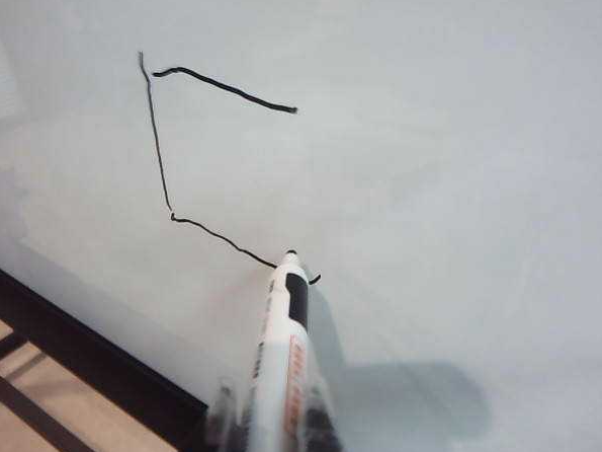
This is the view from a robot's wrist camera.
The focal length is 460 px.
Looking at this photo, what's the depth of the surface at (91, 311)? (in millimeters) It's about 394 mm away.
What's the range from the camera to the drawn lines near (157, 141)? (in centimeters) The camera is 23.0 cm from the drawn lines near (157, 141).
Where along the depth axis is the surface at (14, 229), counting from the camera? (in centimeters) The camera is 40.5 cm from the surface at (14, 229).
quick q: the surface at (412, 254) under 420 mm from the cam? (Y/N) Y
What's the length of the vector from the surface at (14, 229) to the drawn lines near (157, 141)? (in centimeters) It comes to 25.2 cm.
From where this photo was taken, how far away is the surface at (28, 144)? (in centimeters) I'd estimate 31.1 cm.
